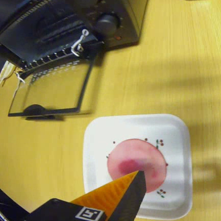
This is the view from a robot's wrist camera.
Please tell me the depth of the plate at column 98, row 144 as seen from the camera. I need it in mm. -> about 268 millimetres
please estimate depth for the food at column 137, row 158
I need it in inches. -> about 8.8 inches
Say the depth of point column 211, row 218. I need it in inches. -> about 5.9 inches
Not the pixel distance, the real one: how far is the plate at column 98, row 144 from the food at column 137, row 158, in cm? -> about 7.3 centimetres
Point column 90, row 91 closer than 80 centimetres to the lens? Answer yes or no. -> yes
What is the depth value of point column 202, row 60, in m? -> about 0.213 metres
